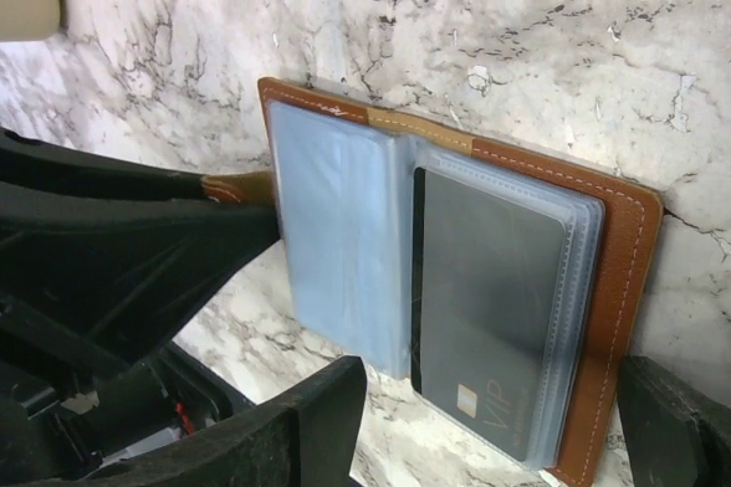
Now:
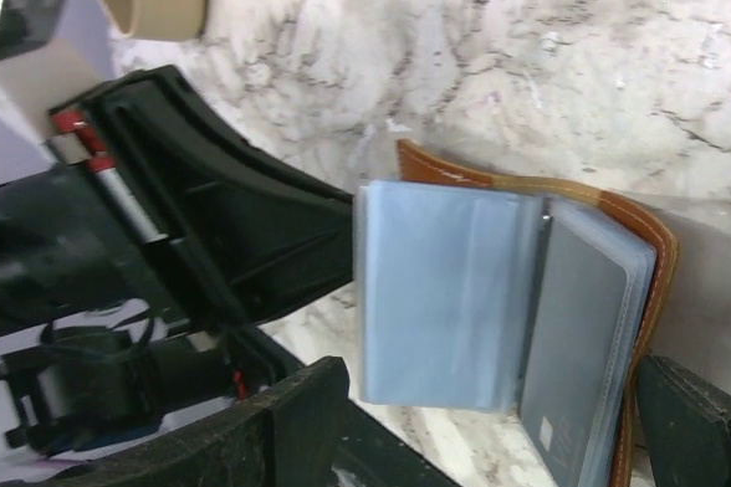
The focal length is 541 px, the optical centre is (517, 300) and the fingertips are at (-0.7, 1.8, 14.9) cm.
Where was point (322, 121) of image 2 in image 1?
[222, 145]
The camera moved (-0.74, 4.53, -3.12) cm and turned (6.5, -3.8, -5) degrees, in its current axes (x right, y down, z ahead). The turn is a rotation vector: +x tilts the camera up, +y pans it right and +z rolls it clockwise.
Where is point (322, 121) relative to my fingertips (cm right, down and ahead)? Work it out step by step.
In image 1: (222, 145)
Lens distortion: small
With the camera's turn undone = (222, 145) rotated by (-6.5, 3.8, 5) degrees = (285, 191)
Parallax in y = 191 - 121 = 70 px
Pixels from centre = 191 - 300 = -109 px
Depth = (focal length * move down - pixels from centre * move ahead) / parallax = (541 * 4.53 - (-109) * (-3.12)) / 70 = (2450.73 - 340.08) / 70 = 2110.65 / 70 = 30.2 cm
Right of the camera: about -10.9 cm
Down from the camera: about -10.1 cm
From the fingertips = (right, down, depth) - fingertips = (-10.9, -10.1, 30.2) - (-0.7, 1.8, 14.9) = (-10.2, -11.9, 15.3) cm
Would closing now pinch that exact spot? no
